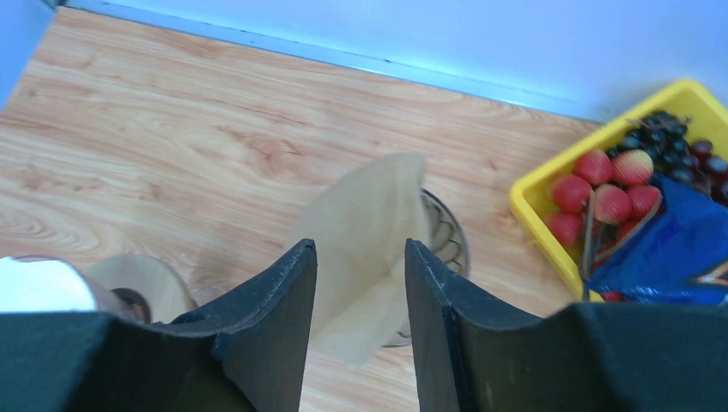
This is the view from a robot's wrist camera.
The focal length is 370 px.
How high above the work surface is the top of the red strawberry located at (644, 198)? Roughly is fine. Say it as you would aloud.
seventy-five millimetres
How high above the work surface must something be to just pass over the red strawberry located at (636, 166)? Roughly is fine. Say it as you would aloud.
seventy-two millimetres
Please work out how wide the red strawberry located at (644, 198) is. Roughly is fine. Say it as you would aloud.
twenty-eight millimetres
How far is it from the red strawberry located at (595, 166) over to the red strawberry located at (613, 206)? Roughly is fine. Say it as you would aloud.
forty-five millimetres
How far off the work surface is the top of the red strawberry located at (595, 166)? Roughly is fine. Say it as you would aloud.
seventy-four millimetres
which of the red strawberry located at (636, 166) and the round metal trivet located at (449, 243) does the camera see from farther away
the red strawberry
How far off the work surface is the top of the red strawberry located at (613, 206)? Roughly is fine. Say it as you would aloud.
eighty-one millimetres
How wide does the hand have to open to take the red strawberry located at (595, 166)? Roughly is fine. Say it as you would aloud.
thirty-six millimetres
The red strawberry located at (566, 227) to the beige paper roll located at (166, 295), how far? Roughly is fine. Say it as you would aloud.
three hundred ninety millimetres
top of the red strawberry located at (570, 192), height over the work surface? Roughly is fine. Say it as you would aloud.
seventy-one millimetres
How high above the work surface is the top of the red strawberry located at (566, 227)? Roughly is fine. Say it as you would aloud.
fifty-four millimetres
